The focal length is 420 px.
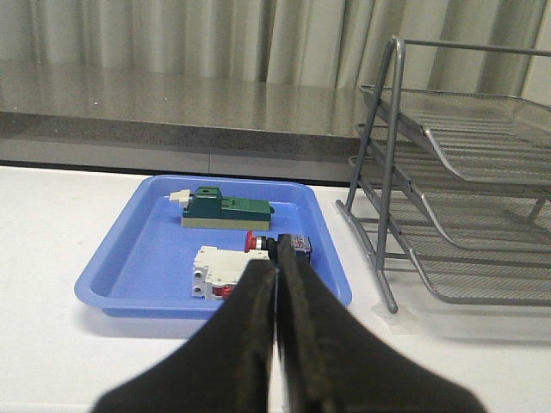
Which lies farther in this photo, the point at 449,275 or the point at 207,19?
the point at 207,19

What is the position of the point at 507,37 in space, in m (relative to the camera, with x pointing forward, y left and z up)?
(1.286, -0.698, 0.454)

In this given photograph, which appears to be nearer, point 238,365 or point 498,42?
point 238,365

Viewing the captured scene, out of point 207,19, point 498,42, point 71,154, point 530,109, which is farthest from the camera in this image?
point 498,42

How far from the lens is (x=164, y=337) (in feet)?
1.248

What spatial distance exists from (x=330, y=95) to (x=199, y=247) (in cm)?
75.8

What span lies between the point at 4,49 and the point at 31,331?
1.144m

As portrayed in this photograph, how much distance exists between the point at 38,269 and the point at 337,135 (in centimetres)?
49.4

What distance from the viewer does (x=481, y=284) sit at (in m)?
0.490

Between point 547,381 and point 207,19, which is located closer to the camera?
point 547,381

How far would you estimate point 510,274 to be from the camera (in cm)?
51.3

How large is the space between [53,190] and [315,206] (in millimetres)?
399

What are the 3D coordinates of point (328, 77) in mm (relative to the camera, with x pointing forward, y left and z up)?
(1292, -159, 335)

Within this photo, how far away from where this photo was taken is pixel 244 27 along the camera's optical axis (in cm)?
123.4

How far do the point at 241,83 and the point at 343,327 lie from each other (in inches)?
46.19

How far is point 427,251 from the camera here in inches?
21.59

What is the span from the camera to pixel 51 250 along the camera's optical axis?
0.497 metres

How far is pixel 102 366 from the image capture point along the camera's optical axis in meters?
0.346

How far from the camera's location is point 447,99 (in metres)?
0.676

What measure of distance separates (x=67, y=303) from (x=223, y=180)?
1.019 ft

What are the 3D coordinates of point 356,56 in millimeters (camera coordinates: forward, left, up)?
(1268, -241, 393)

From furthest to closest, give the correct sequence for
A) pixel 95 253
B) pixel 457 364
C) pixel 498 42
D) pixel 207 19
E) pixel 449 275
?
pixel 498 42, pixel 207 19, pixel 449 275, pixel 95 253, pixel 457 364

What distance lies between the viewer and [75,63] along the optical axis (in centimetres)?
128.3
